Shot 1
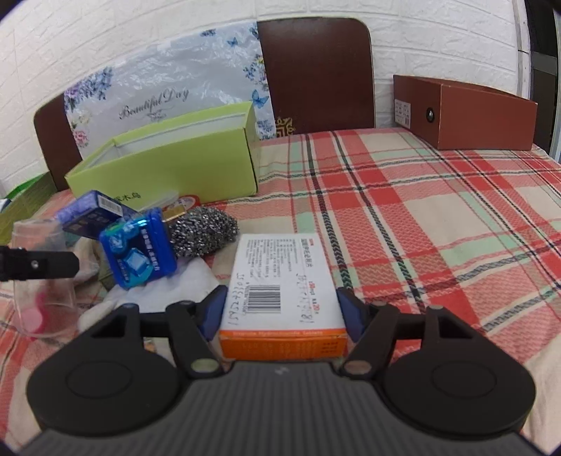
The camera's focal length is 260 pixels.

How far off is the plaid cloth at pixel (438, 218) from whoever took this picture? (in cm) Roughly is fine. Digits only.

24

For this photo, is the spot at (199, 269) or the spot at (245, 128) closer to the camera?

spot at (199, 269)

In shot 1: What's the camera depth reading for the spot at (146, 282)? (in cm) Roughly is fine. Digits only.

20

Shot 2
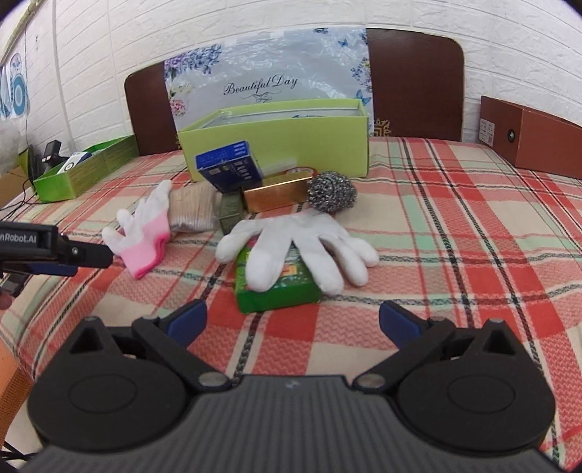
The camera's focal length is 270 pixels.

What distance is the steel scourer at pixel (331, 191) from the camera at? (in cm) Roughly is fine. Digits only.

26

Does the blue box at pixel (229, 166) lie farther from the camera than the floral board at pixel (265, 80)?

no

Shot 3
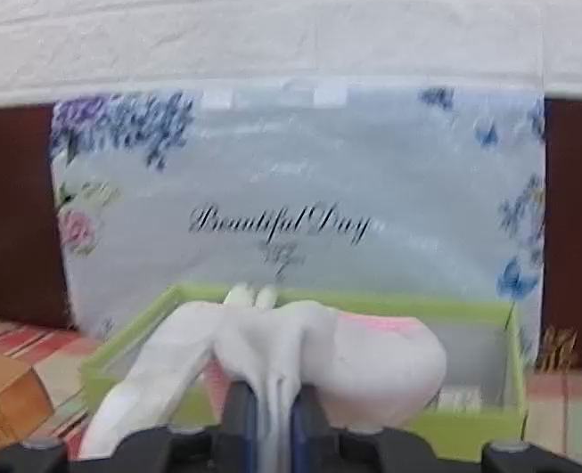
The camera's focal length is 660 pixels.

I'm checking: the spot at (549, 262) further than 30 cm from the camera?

yes

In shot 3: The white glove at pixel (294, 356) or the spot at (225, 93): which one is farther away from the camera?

spot at (225, 93)

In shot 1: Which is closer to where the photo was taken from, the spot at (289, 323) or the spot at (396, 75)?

spot at (289, 323)

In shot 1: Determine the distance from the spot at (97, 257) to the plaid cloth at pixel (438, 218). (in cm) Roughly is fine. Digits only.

36

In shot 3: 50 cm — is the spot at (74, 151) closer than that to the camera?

no

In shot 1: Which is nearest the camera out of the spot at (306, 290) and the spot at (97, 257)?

spot at (306, 290)

